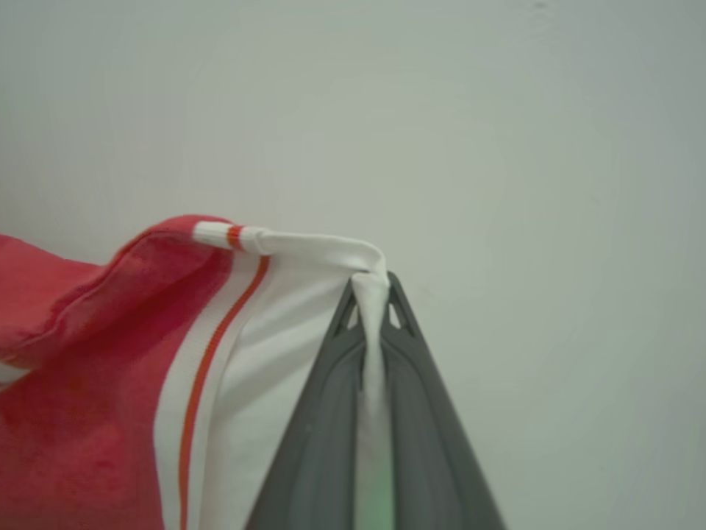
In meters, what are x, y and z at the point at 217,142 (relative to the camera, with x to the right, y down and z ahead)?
(-0.089, -0.081, 0.238)

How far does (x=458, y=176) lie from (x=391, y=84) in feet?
0.24

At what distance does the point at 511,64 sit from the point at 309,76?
0.420ft

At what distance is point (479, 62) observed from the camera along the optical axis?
219mm

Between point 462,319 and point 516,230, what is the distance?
0.206 feet

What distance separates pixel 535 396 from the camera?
216 millimetres

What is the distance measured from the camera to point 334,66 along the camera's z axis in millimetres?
229

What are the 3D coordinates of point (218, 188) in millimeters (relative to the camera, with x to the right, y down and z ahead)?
(-88, -51, 238)

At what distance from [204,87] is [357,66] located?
0.10 meters

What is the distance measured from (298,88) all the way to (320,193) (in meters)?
0.07

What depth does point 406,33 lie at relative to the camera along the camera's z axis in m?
0.22

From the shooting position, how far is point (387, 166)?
0.23 metres

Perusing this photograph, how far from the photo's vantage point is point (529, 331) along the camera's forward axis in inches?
8.43

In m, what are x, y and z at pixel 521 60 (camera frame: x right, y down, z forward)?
(0.105, -0.128, 0.217)

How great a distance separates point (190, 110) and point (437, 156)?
0.542ft

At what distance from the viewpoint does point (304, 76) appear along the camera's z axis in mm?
231

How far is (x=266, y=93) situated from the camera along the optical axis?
0.767ft

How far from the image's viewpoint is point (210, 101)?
23.8cm
